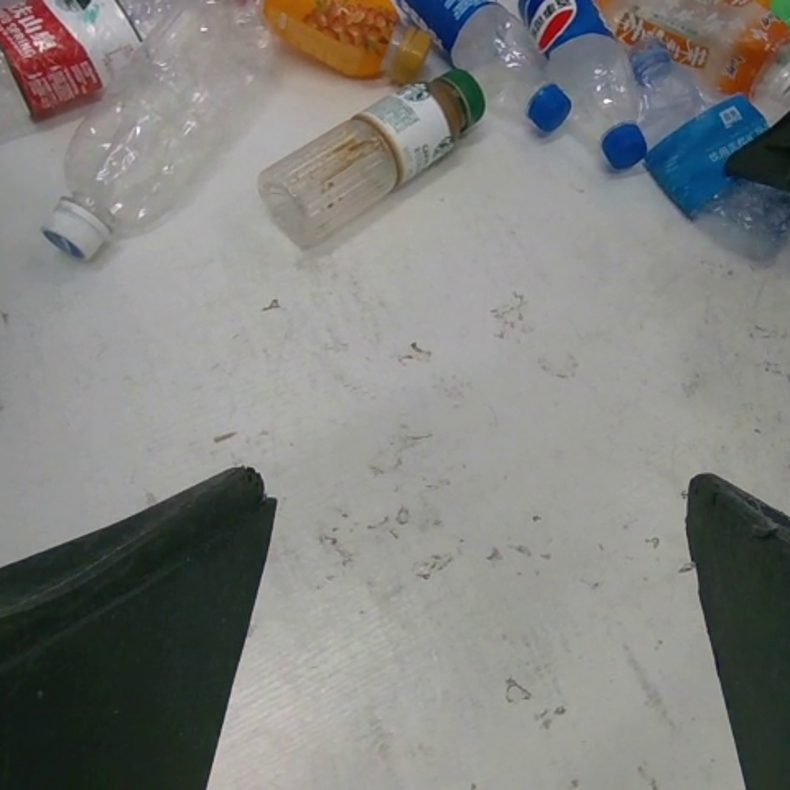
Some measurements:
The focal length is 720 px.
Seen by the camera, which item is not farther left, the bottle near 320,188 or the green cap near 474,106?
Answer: the green cap
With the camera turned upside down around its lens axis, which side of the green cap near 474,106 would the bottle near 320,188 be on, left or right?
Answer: right
